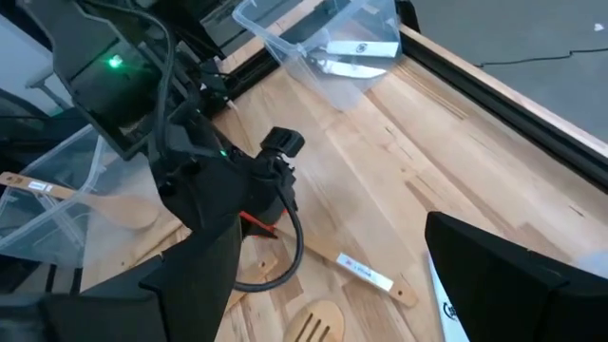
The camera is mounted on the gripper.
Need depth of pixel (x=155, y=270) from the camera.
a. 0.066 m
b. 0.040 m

a

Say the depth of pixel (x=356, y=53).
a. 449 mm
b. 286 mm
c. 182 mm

a

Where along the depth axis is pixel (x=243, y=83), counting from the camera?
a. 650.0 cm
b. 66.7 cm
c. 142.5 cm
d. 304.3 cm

b

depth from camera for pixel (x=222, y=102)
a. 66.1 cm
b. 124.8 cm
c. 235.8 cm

a

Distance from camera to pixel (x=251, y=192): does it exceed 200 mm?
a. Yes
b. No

a

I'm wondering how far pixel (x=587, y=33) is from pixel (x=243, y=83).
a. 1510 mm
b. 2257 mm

a

